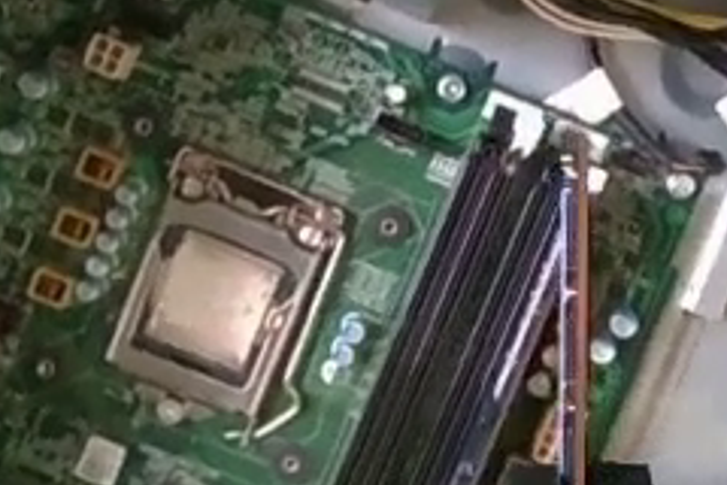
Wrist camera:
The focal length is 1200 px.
With col = int(2 * x / width), which index would the CPU socket get, column 0 or column 1?
a) column 1
b) column 0
b
A person stands in front of the camera, facing it. Which of their hands, right or left, is farther from the CPU socket?
a) left
b) right
a
